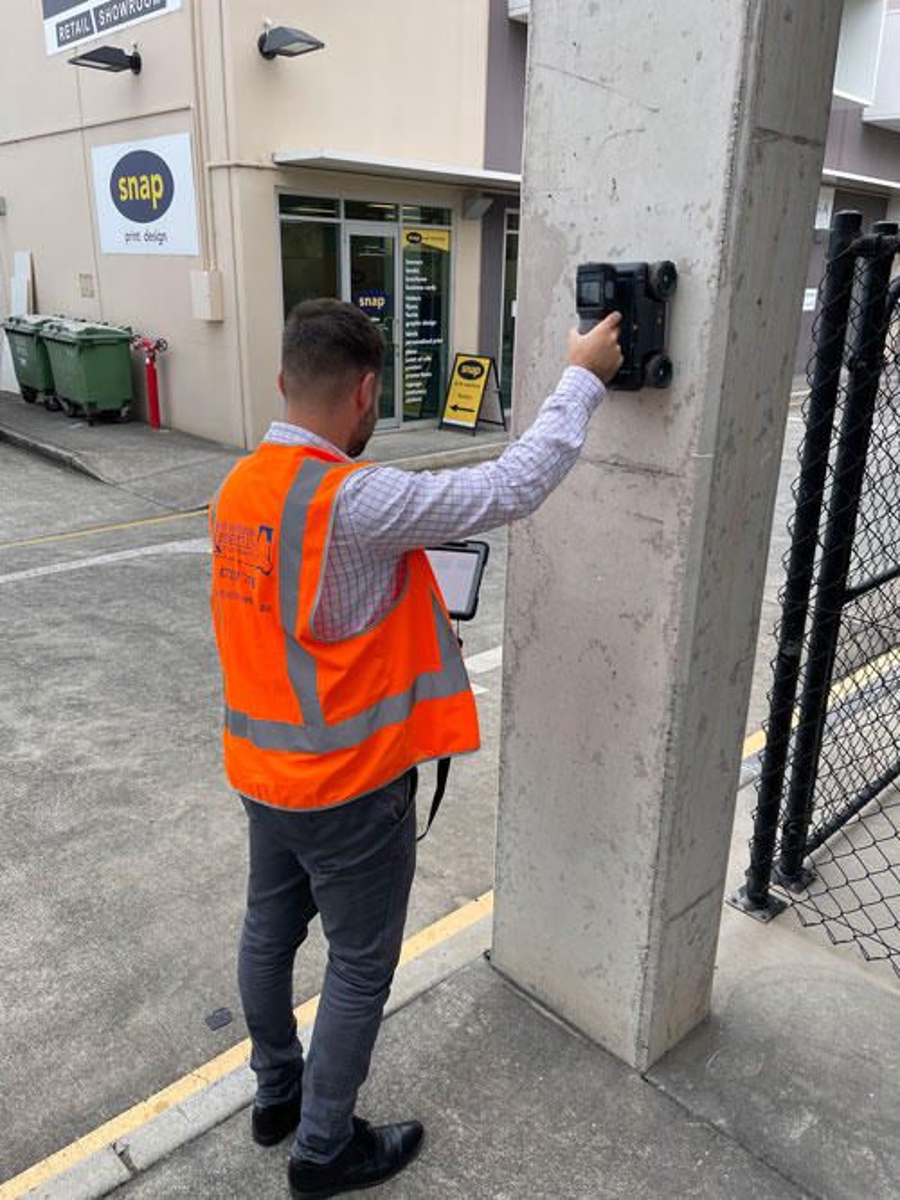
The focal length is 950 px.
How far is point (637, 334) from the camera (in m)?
1.89
